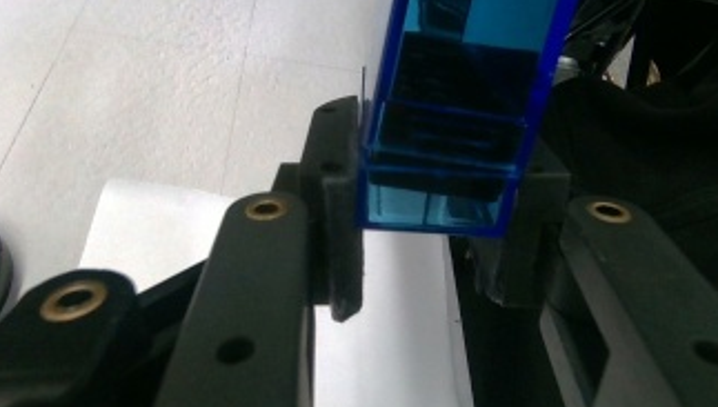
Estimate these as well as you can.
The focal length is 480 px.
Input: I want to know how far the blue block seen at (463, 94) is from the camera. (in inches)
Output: 3 in
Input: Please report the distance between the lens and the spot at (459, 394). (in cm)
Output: 19 cm
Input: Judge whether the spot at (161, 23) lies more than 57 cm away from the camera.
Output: no
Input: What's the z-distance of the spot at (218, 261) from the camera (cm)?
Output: 7 cm
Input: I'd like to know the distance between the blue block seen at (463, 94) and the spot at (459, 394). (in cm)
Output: 15 cm
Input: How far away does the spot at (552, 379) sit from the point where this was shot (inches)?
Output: 9 in
